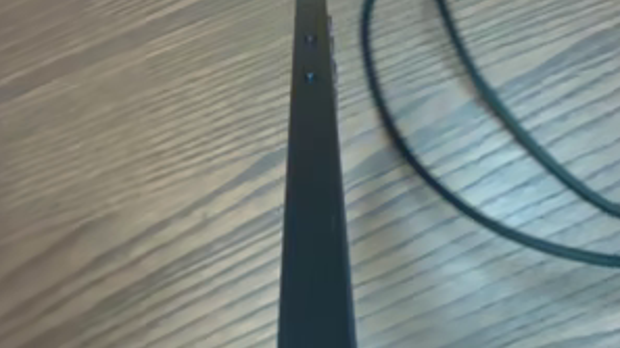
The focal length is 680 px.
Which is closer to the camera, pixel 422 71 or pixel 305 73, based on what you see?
pixel 305 73

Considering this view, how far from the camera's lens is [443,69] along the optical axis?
1.043ft

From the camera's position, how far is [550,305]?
0.921ft

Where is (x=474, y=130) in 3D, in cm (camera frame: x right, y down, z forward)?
(7.5, -2.0, 30.7)

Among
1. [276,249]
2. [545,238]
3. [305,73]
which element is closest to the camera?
[305,73]

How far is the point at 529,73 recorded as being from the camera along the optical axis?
30.7 centimetres

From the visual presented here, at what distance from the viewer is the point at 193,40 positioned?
0.355 metres

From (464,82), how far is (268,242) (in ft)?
0.388

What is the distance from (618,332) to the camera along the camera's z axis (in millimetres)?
271

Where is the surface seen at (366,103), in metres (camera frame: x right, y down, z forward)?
(0.027, -0.034, 0.323)

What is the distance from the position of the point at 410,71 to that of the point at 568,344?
0.465 feet

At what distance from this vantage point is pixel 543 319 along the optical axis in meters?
0.280

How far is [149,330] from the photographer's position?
1.055 feet

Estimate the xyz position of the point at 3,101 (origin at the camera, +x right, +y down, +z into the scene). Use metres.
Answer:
(-0.166, -0.039, 0.375)

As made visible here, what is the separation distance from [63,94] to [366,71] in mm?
163

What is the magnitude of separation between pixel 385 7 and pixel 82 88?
0.164m

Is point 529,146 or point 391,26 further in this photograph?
point 391,26

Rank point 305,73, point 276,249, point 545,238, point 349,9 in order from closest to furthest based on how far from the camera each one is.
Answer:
point 305,73 → point 545,238 → point 276,249 → point 349,9

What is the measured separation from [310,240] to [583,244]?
226 millimetres

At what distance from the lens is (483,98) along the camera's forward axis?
1.016 ft

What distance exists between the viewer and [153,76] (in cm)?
35.5

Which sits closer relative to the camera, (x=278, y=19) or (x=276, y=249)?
(x=276, y=249)

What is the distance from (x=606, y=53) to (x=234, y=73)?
17.7cm
